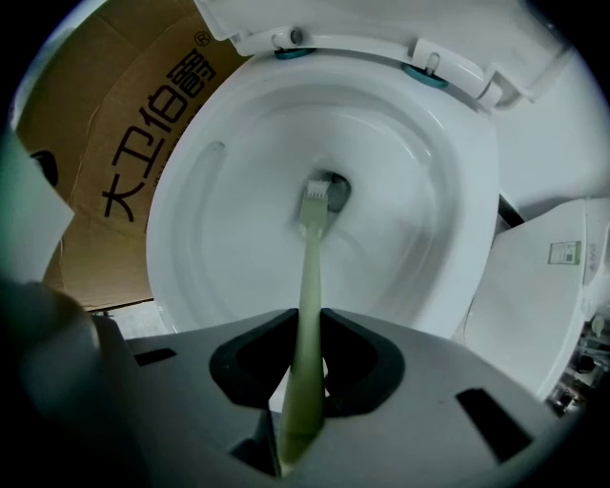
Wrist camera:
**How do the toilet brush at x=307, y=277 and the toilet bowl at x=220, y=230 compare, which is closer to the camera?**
the toilet brush

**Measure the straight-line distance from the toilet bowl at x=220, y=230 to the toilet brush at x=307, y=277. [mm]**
171 mm

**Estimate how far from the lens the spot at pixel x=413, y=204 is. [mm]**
148 mm

